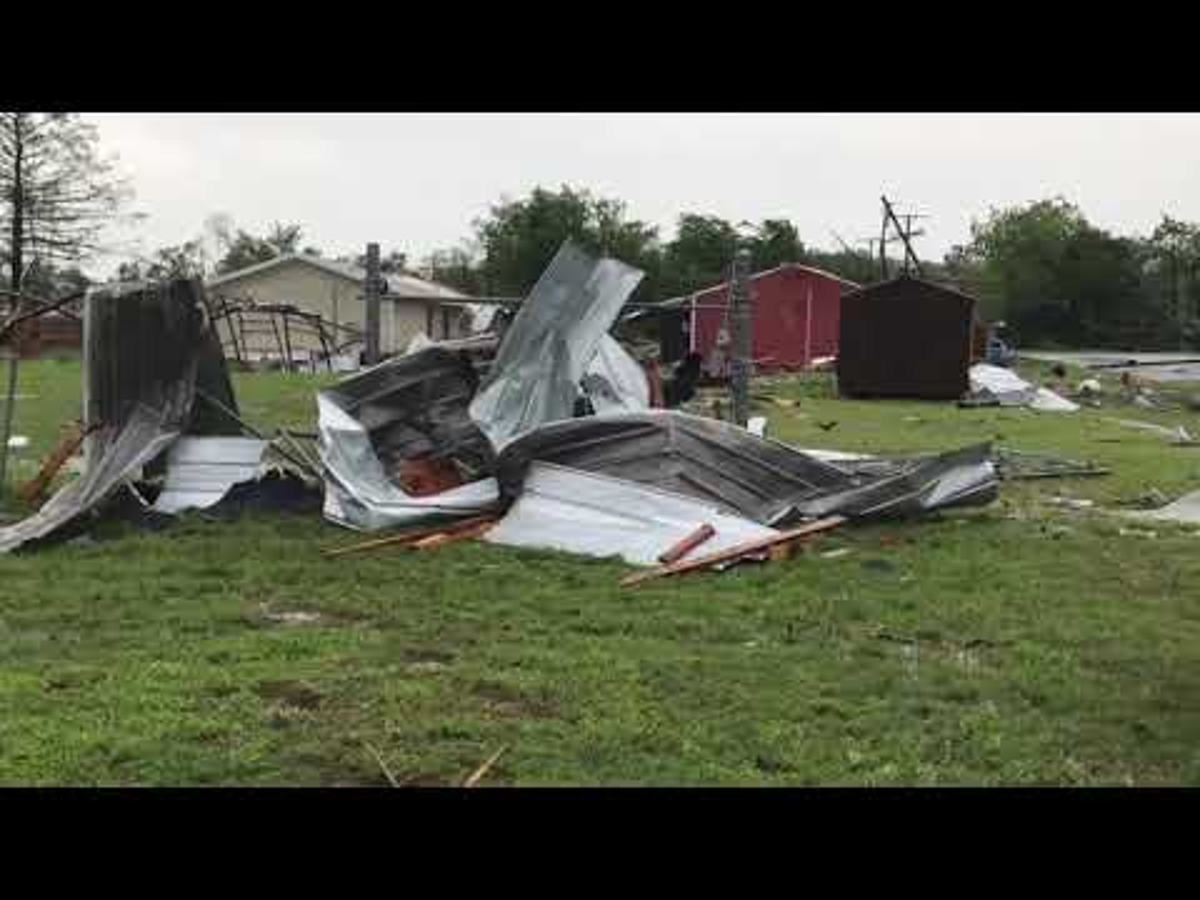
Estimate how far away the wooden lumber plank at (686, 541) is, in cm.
762.9
